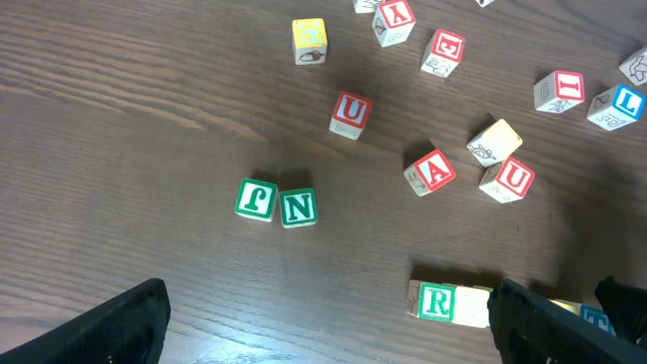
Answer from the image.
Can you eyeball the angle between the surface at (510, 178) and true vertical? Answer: 89°
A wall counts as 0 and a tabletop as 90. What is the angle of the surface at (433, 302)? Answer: 88°
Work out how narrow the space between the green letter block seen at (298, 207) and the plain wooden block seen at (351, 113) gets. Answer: 6 cm
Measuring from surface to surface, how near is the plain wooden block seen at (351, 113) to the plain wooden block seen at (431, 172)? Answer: 5 cm
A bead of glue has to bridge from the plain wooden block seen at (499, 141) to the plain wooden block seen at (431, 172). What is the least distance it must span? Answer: 4 cm
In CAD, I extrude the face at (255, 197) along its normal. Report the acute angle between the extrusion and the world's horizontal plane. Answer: 89°
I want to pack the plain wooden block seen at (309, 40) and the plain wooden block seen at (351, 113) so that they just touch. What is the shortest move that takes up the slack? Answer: 5 cm
